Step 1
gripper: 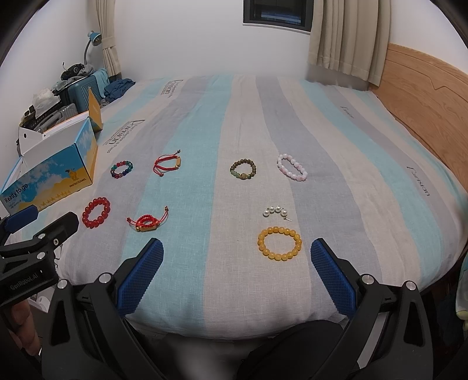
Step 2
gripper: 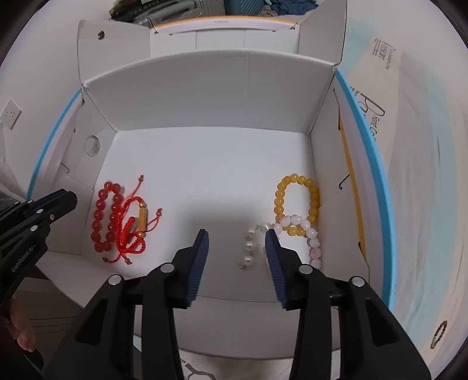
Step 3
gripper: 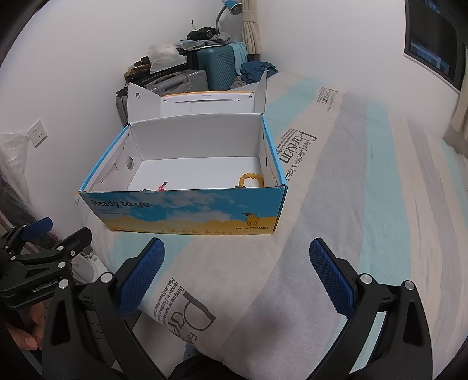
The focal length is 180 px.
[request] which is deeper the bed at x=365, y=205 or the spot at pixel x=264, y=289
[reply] bed at x=365, y=205
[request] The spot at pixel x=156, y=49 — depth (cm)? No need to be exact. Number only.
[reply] 59
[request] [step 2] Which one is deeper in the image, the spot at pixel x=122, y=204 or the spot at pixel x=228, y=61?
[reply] spot at pixel x=122, y=204
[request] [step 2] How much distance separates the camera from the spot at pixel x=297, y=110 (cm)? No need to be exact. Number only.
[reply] 21
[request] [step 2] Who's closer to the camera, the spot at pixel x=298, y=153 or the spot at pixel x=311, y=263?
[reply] spot at pixel x=311, y=263
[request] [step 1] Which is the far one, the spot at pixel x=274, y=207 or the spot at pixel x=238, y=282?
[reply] spot at pixel x=274, y=207
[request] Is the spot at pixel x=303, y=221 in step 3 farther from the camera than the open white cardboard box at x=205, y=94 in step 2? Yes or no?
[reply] Yes
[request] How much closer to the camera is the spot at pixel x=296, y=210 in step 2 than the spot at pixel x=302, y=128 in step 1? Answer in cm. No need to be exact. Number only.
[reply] 37
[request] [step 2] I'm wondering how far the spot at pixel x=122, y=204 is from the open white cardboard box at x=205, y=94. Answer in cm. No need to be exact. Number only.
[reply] 18
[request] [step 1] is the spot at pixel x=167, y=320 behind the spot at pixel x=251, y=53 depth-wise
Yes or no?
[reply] No
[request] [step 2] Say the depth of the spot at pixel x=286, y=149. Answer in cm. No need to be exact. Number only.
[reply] 23
